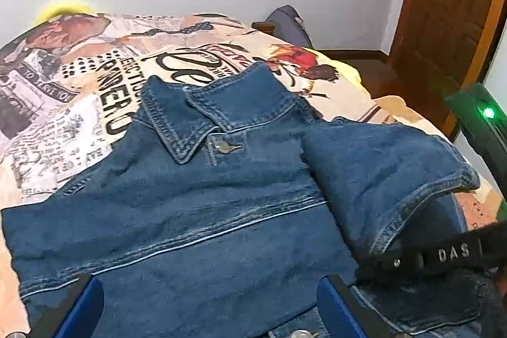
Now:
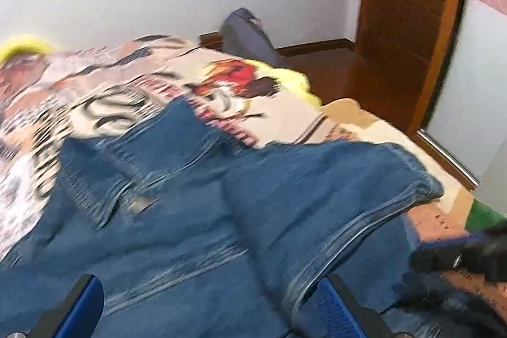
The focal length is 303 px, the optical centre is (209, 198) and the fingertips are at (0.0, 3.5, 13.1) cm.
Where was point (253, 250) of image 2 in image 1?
[335, 201]
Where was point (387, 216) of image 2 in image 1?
[444, 190]
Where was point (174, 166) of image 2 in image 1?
[254, 120]
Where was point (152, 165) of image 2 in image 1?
[234, 116]
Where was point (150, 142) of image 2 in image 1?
[232, 96]
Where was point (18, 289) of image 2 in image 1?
[79, 219]
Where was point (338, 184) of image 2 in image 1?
[405, 157]
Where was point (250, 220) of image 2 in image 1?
[334, 175]
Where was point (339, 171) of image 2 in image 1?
[404, 147]
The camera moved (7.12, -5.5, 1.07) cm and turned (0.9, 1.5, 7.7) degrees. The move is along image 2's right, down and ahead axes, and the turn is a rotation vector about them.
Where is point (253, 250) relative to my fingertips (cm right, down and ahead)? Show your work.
Same point in image 1: (335, 201)
Lens distortion: too large to triangulate
Depth by eye ~ 25.9 cm
Right of the camera = (x - centre x) * depth / focal length = (253 - 209) * 25.9 / 303 = 3.8 cm
Down from the camera = (y - centre y) * depth / focal length = (250 - 198) * 25.9 / 303 = 4.4 cm
From the fingertips = (right, down, depth) - fingertips = (3.8, 4.4, 25.9) - (0.0, 3.5, 13.1) = (3.8, 0.9, 12.8) cm
Would the fingertips close on that exact spot? no
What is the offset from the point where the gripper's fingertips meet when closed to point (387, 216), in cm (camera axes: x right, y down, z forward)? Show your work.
Same point in image 1: (444, 190)
Lens distortion: too large to triangulate
Depth by eye ~ 24.6 cm
Right of the camera ~ 16.5 cm
Down from the camera ~ 1.7 cm
From the fingertips = (right, down, depth) - fingertips = (16.5, 1.7, 24.6) - (0.0, 3.5, 13.1) = (16.5, -1.8, 11.5) cm
Would the fingertips close on that exact spot? no
